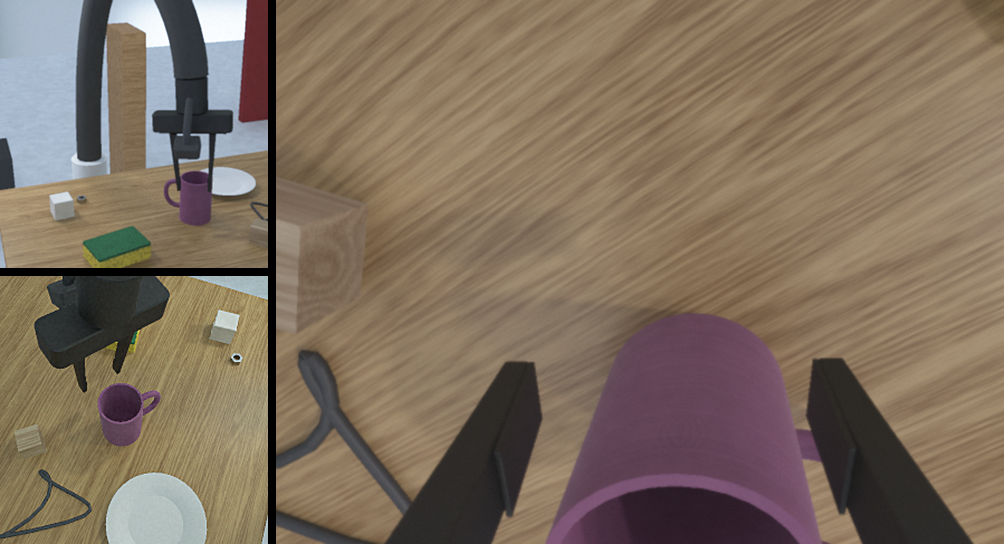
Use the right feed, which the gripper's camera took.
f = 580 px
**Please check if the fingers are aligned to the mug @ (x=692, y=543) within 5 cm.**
Nope

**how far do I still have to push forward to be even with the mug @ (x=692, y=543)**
3.7 cm

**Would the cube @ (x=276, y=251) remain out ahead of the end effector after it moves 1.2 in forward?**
Yep

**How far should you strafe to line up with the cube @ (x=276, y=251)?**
Left 11.5 cm

